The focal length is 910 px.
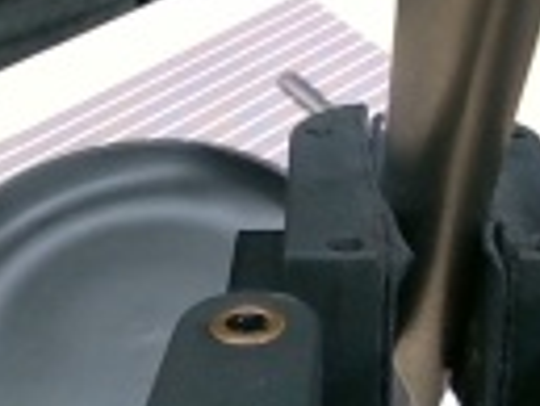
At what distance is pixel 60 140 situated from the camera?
19.83 inches

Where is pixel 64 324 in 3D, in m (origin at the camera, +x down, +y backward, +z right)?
(0.054, -0.419, -0.091)

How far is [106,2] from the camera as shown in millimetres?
1564

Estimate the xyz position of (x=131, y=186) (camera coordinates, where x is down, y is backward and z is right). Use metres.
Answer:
(-0.009, -0.457, -0.067)

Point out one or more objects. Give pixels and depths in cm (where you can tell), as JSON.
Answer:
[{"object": "plate", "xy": [73, 286], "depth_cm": 43.0}, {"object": "knife", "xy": [470, 77]}]

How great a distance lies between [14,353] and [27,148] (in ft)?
0.44

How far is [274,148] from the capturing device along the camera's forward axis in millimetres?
499

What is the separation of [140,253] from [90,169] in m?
0.05

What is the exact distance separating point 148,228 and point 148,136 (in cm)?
7.5

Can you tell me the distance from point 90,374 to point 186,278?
0.203 feet

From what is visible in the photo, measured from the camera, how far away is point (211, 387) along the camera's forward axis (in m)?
0.07

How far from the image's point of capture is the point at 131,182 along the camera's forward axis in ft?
1.50

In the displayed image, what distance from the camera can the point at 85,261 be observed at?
17.26 inches

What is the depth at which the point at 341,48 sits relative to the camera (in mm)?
552

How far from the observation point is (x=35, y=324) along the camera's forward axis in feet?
1.37
